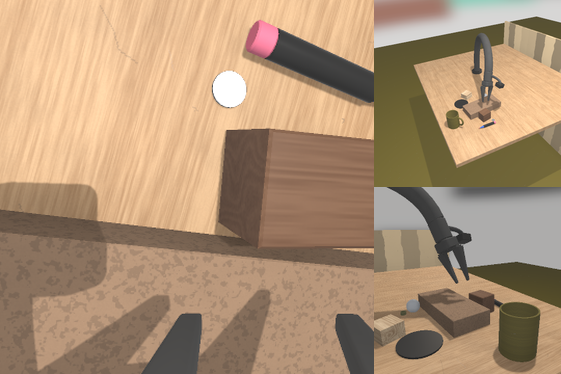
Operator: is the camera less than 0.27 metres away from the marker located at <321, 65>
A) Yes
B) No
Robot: A
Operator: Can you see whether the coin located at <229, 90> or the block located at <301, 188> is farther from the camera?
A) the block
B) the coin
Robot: B
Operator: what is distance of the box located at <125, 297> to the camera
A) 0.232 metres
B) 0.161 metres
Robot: B
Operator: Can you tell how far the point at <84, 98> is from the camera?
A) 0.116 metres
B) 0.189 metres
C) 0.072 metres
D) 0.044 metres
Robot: B
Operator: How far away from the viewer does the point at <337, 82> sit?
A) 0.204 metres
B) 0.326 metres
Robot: A
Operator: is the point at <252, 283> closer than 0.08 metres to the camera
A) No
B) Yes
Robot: A
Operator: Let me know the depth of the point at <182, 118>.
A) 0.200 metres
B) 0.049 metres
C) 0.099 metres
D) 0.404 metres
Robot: A
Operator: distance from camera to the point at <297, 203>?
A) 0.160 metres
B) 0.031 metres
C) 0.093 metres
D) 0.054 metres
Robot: A
